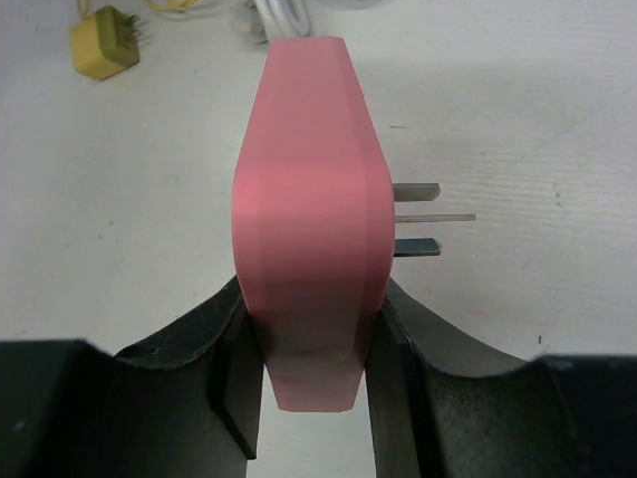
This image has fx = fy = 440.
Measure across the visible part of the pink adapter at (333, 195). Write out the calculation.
True size: about 13.1 cm
Endpoints: (328, 37), (342, 410)
Size in pixels = sqrt((342 - 328)^2 + (410 - 37)^2) = 373 px
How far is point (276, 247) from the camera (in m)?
0.080
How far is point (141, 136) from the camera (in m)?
0.337
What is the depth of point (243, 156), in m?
0.086
